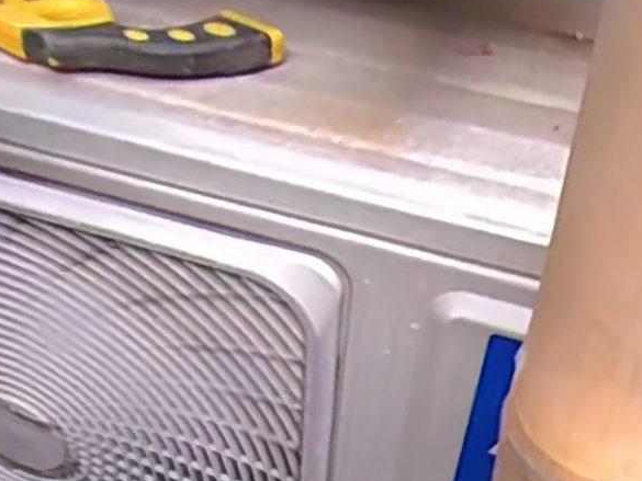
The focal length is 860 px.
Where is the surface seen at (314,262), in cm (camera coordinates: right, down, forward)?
(-0.3, 1.1, 42.0)

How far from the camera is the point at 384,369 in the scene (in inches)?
17.41

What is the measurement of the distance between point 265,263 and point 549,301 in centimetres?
20.1

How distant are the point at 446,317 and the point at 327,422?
11.3 centimetres

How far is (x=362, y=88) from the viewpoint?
0.45 metres

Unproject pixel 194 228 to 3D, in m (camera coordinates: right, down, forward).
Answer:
(-0.063, -0.006, 0.432)

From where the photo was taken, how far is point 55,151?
431 mm

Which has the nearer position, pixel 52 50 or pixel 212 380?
pixel 52 50

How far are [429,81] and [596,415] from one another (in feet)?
0.84

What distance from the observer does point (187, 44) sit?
17.07 inches

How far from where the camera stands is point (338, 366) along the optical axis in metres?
0.46

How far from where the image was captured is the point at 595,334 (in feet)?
0.76

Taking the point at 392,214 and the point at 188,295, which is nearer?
the point at 392,214

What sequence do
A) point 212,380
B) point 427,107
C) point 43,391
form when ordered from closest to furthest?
point 427,107 → point 212,380 → point 43,391

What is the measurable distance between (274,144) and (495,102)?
12.1 centimetres

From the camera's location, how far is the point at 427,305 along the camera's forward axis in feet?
1.34

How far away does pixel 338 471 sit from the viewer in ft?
1.67

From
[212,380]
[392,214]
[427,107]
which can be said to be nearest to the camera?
[392,214]

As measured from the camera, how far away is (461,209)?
0.39m

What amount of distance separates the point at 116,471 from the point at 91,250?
0.21 m

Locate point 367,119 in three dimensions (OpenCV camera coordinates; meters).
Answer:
(0.023, -0.060, 0.432)

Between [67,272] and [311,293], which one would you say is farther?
[67,272]

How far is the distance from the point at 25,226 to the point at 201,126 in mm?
113
